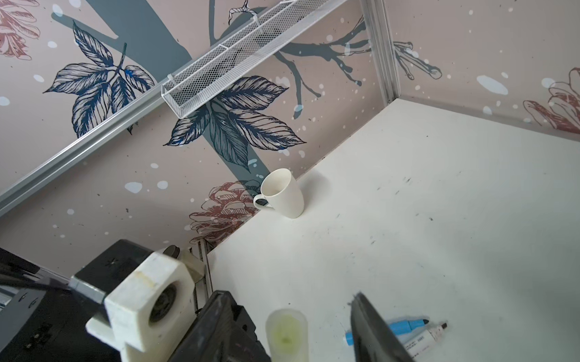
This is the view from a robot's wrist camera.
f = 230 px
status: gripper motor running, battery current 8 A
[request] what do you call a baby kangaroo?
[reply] a joey
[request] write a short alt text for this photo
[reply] a robot gripper over a white tabletop, with leafy floral wallpaper behind it.
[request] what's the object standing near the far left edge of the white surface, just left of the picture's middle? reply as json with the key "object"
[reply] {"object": "white mug"}
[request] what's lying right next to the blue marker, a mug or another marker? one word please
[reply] marker
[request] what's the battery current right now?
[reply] 8 A
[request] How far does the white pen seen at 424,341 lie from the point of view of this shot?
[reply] About 30.9 cm.
